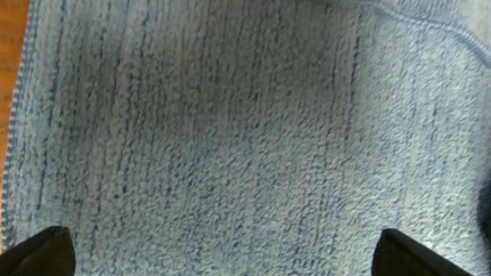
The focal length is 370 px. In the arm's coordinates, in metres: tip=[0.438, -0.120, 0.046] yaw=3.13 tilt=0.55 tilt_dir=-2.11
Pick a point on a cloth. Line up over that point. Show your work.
Cloth: at (229, 127)
Where the gripper would land: (178, 201)
Error right in the image ~ 0.021 m
Error up in the image ~ 0.030 m
Image right, in the arm's axes = (cos(yaw), sin(yaw)) = (cos(3.13), sin(3.13)) = (-1.000, 0.012)
Image up, in the arm's axes = (-sin(yaw), cos(yaw)) = (-0.012, -1.000)
Move = error right * image right + error up * image up = 0.021 * (-1.000, 0.012) + 0.030 * (-0.012, -1.000) = (-0.021, -0.030) m
Goal = tip + move = (0.438, -0.120) + (-0.021, -0.030) = (0.417, -0.150) m
Distance to move = sqrt((-0.021)**2 + (-0.030)**2) = 0.037 m
Lined up already (within 0.02 m)? 0.037 >= 0.02, so no
